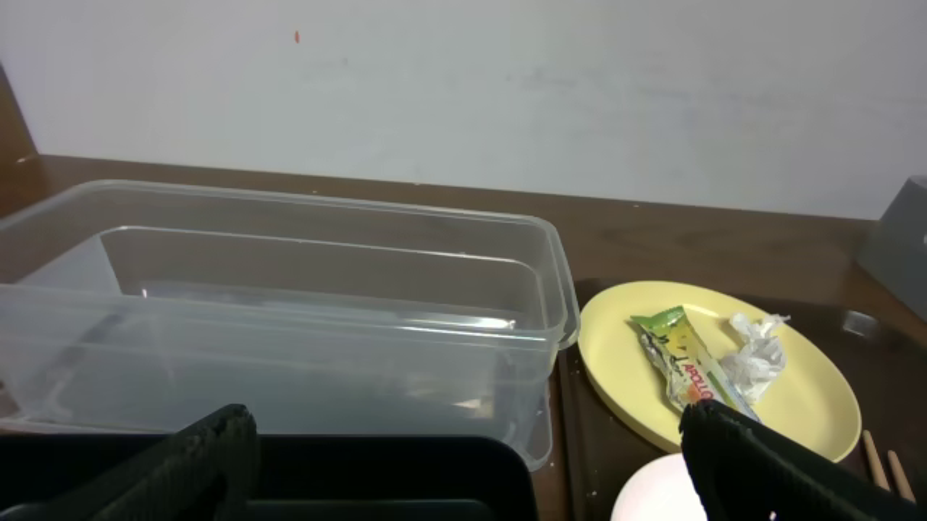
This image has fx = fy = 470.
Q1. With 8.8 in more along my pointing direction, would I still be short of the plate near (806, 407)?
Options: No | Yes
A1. No

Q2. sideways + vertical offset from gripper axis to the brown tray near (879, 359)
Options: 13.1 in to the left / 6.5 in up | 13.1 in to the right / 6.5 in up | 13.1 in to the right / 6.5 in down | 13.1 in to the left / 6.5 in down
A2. 13.1 in to the right / 6.5 in down

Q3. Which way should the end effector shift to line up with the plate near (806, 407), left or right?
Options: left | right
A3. right

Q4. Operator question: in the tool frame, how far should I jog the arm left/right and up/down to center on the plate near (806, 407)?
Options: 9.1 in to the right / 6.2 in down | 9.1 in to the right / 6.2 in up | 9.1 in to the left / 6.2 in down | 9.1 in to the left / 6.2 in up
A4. 9.1 in to the right / 6.2 in down

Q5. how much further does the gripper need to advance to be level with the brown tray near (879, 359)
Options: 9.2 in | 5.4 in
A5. 9.2 in

